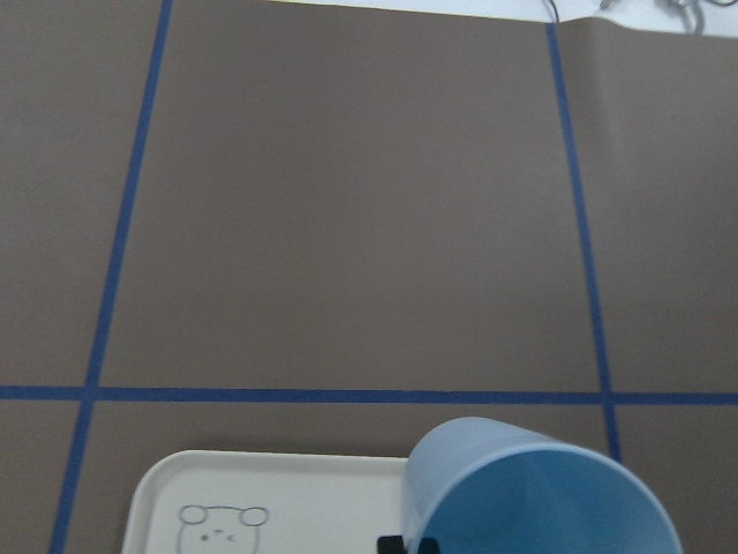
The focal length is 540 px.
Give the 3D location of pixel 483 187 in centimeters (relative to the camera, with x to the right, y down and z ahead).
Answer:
(10.5, -8.5, 49.5)

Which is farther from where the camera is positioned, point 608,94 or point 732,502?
point 608,94

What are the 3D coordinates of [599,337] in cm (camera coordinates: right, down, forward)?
(19.4, 4.8, 45.2)

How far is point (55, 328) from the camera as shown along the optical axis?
1.333ft

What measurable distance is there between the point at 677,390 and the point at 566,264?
13.6cm

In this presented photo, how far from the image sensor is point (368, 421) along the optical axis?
15.99 inches

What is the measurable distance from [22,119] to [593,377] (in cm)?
53.8

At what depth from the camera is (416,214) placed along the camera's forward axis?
477mm

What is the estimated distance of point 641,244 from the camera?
1.612ft

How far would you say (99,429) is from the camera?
38.2 centimetres

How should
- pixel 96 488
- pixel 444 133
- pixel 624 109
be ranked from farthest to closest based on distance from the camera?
pixel 624 109 → pixel 444 133 → pixel 96 488

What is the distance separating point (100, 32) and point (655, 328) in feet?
1.900

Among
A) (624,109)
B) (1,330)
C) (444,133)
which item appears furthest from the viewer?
(624,109)

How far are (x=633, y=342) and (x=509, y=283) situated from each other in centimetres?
11.5

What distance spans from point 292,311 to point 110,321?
13.9 centimetres

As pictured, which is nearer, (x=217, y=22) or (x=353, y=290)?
(x=353, y=290)

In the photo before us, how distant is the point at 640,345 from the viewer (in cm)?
45.4

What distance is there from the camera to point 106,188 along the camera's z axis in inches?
17.88

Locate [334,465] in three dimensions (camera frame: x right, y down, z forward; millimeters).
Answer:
(-25, 133, 384)

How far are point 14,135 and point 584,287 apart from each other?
1.682 ft

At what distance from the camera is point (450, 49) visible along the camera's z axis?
553 mm

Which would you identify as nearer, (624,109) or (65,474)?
(65,474)

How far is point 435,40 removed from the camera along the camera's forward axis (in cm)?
55.5
